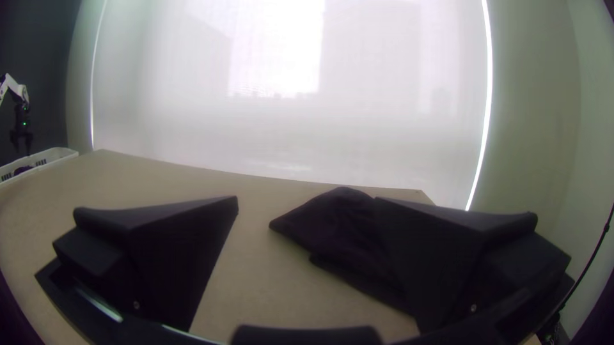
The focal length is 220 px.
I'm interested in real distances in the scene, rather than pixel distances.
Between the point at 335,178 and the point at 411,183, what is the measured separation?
0.258m

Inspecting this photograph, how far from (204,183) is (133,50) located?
0.754 metres

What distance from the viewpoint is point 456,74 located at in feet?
1.883

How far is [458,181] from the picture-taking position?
64.8cm

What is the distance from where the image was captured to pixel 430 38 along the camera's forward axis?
561mm

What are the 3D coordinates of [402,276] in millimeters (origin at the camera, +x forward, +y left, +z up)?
(72, -39, -53)

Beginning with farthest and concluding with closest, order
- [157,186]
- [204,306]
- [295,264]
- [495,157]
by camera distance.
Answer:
[495,157], [157,186], [295,264], [204,306]

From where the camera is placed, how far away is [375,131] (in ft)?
2.101

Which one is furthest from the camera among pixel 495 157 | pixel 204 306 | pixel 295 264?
pixel 495 157

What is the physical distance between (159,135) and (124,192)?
43.3 centimetres

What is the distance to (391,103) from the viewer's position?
0.619 meters

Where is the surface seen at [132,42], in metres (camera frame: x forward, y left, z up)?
(0.663, 0.781, 0.466)

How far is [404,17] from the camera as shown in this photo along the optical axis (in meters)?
0.557

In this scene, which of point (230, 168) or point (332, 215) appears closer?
point (332, 215)

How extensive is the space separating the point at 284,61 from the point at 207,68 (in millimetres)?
270

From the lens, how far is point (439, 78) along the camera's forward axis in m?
0.585

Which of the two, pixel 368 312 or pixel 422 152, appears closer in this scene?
pixel 368 312

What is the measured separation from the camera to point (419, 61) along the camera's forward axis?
58.2 cm

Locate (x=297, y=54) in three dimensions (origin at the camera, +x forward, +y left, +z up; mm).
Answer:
(619, 31, 276)

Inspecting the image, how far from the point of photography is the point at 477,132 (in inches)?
23.78

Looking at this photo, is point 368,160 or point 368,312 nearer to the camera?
point 368,312

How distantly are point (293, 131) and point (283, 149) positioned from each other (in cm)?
6.4

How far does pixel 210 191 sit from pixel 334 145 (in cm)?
37.9
